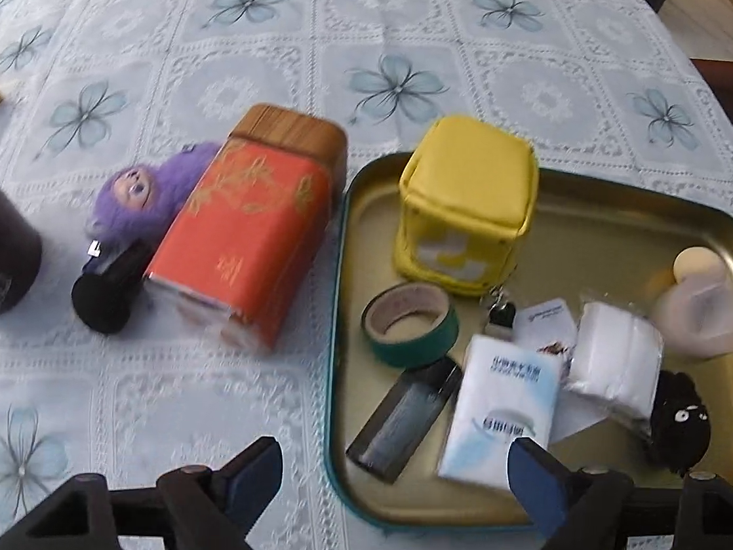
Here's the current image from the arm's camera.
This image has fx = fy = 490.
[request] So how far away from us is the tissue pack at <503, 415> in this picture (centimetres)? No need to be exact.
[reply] 24 centimetres
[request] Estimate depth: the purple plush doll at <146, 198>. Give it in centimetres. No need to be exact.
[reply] 25 centimetres
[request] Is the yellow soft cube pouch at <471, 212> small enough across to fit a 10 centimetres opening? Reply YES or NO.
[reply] YES
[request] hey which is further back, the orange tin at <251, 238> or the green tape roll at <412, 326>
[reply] The green tape roll
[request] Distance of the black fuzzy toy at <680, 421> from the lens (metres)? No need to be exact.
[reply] 0.24 metres
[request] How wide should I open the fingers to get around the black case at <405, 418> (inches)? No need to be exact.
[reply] 1 inch
